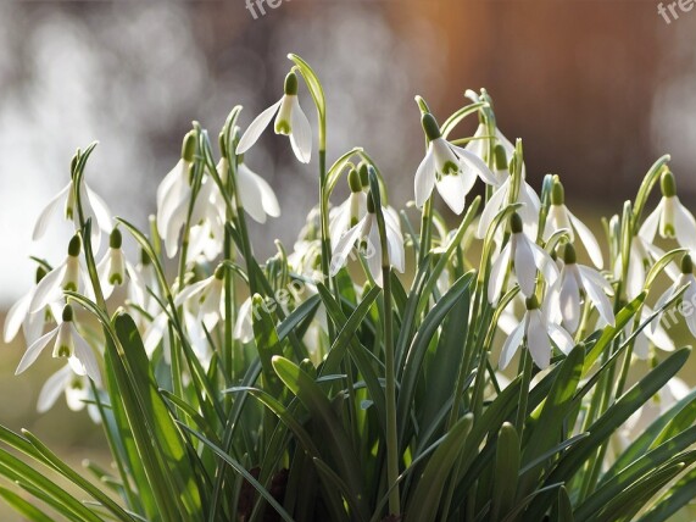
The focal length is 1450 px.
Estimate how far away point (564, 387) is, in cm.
36.5
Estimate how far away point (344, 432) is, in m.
0.36
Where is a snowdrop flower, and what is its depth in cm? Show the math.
Position in the image: (176, 195)
Opposite edges: (166, 251), (189, 132)
Apparent span = √((189 - 166)² + (251 - 132)²) = 121 px
Real span ≈ 3.3 cm
Depth = focal length × real span / apparent span = 1450 × 3.3 / 121 = 39.5 cm
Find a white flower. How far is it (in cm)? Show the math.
Position in the image: (446, 168)
Opposite edges: (423, 114), (462, 210)
Apparent span = √((462 - 423)² + (210 - 114)²) = 104 px
Real span ≈ 2.5 cm
Depth = focal length × real span / apparent span = 1450 × 2.5 / 104 = 34.9 cm
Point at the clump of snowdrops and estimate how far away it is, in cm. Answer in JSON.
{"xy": [362, 366], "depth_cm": 35.8}
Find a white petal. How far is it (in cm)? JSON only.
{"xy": [688, 233], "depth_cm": 39.4}
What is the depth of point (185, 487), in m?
0.39
